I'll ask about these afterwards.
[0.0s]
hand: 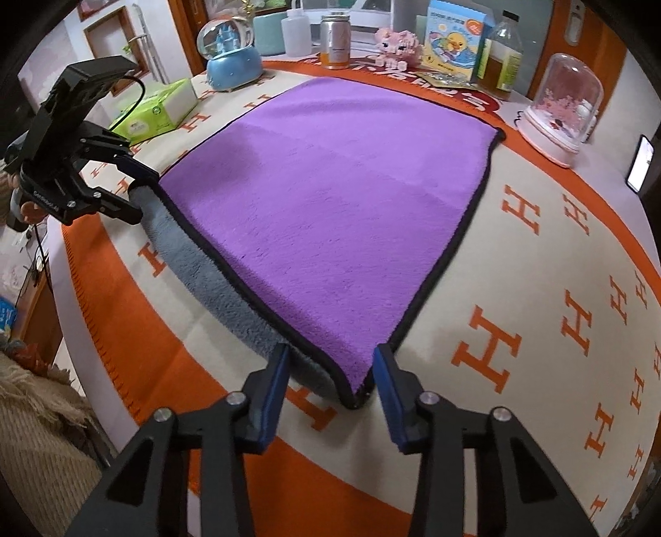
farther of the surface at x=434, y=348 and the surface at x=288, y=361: the surface at x=434, y=348
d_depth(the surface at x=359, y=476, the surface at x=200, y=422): 5.1 cm
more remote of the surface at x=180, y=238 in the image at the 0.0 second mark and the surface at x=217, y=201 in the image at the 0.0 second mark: the surface at x=217, y=201 in the image at the 0.0 second mark
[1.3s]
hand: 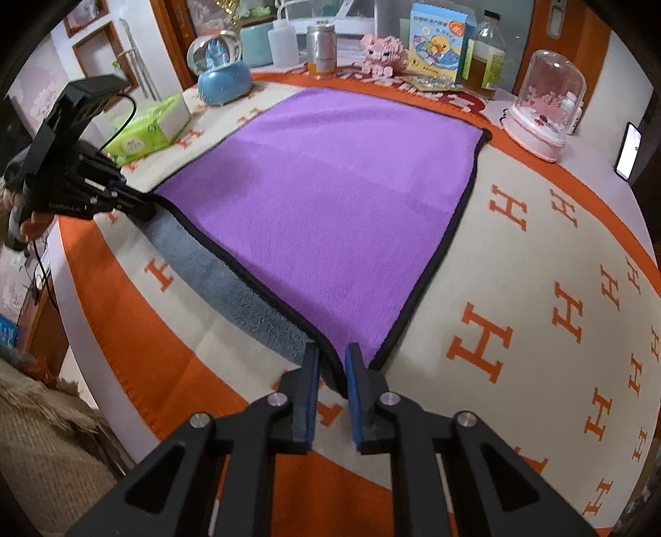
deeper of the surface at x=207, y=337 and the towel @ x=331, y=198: the towel @ x=331, y=198
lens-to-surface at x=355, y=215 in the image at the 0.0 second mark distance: 18.1 cm
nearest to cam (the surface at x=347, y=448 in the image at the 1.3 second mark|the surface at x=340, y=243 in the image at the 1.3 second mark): the surface at x=347, y=448 in the image at the 1.3 second mark
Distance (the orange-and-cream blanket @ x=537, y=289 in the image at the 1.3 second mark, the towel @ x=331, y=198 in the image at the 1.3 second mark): 19.9 cm
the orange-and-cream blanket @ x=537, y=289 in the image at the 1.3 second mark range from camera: 16.4 cm
